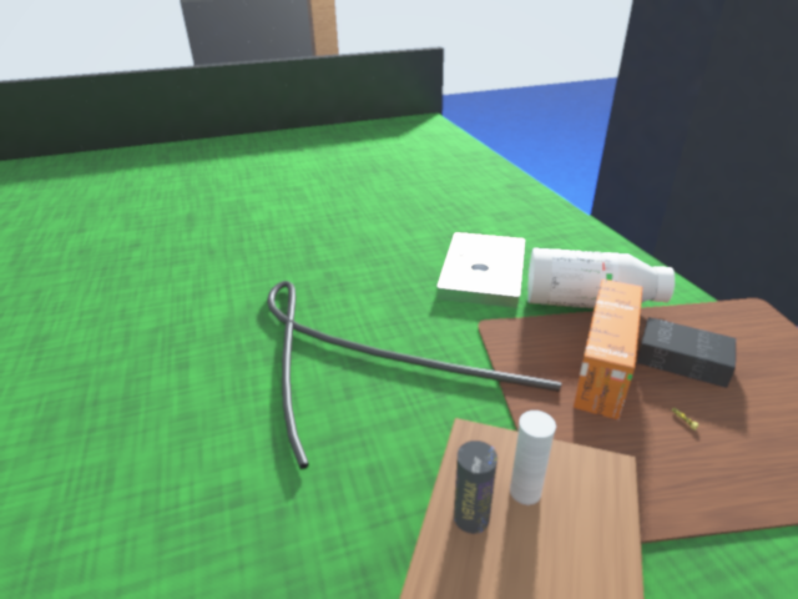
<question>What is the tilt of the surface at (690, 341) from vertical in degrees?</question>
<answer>90 deg.</answer>
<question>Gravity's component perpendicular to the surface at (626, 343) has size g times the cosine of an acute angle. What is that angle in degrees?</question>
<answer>0 deg.</answer>
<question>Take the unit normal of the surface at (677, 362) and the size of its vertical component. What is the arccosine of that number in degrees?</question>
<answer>90 deg.</answer>
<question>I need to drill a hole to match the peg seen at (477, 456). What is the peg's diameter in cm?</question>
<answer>1.8 cm.</answer>
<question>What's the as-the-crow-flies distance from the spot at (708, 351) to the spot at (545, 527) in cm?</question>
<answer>22.3 cm.</answer>
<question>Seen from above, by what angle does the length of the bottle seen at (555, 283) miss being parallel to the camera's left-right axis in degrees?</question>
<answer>10 deg.</answer>
